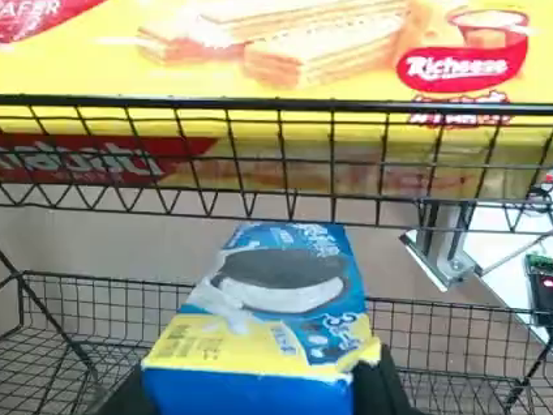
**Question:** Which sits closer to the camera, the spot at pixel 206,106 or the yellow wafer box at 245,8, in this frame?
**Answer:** spot at pixel 206,106

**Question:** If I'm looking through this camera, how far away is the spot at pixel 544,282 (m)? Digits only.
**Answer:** 0.514

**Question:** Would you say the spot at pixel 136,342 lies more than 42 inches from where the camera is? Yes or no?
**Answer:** no

